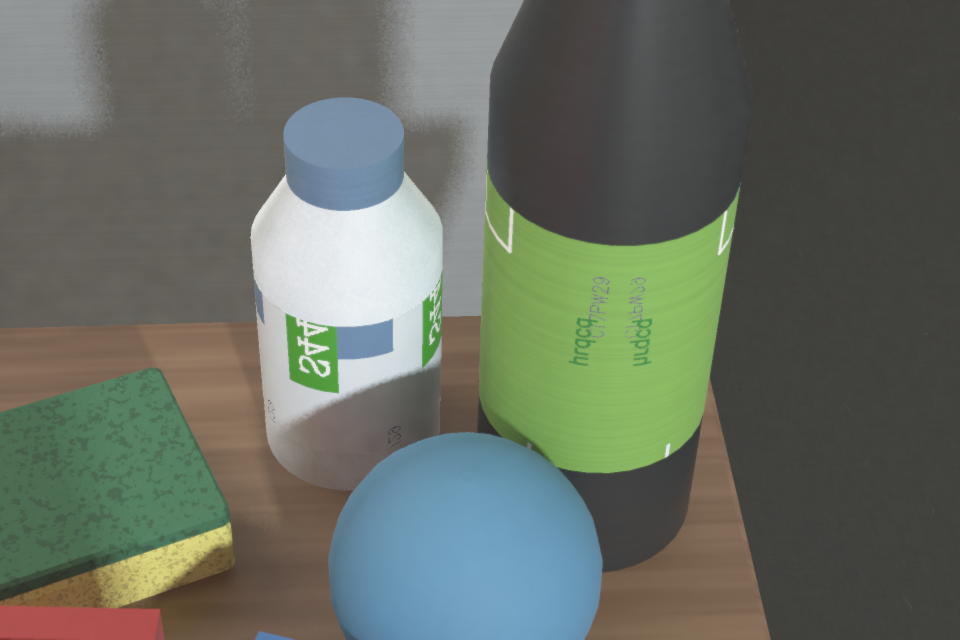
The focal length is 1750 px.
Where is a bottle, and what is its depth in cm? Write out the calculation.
Position in the image: (347, 296)
Opposite edges: (255, 293), (441, 293)
Size in the image = 441 - 255 = 186 px
Physical size ≈ 4.9 cm
Distance = focal length * physical size / size in the image = 1750 * 4.9 / 186 = 46.1 cm
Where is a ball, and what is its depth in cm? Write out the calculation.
Position in the image: (465, 547)
Opposite edges: (333, 536), (596, 536)
Size in the image = 596 - 333 = 263 px
Physical size ≈ 6.2 cm
Distance = focal length * physical size / size in the image = 1750 * 6.2 / 263 = 41.3 cm
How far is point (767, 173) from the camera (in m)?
2.10
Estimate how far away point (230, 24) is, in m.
0.84
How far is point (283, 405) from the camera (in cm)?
47.7
